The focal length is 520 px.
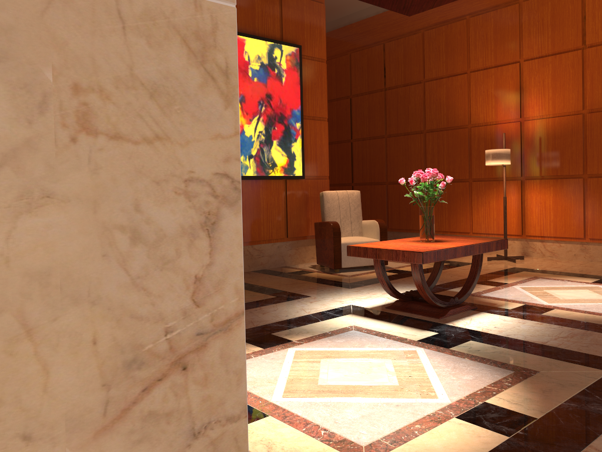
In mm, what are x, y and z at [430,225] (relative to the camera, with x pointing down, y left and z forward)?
(165, -1035, 4180)

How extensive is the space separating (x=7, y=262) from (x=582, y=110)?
7.26 meters

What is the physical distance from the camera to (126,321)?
534 mm

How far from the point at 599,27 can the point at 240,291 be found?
7.16 metres

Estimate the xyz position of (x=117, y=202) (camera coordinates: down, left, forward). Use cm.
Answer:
(0, 19, 53)

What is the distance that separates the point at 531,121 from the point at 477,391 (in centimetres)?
545

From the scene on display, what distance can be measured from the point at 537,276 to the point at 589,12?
3.40m

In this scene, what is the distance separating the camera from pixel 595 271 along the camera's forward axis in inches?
229

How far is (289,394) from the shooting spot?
8.18 feet

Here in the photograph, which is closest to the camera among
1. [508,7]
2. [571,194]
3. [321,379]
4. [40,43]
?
[40,43]

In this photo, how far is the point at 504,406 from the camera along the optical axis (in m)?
2.30

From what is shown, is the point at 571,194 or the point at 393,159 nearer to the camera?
the point at 571,194

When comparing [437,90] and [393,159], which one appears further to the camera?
[393,159]

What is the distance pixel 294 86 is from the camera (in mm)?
6725

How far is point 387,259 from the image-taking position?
3.79 meters

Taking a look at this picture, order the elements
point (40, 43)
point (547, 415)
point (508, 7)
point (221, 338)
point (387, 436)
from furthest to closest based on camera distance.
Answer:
point (508, 7), point (547, 415), point (387, 436), point (221, 338), point (40, 43)

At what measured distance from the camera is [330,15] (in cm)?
958

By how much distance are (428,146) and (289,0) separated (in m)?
3.16

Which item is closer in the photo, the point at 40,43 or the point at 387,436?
the point at 40,43

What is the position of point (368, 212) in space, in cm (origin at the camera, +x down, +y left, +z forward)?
(13, -121, 928)

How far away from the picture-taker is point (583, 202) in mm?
6545

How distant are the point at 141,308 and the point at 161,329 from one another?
3 centimetres

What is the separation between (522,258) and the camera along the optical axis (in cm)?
683
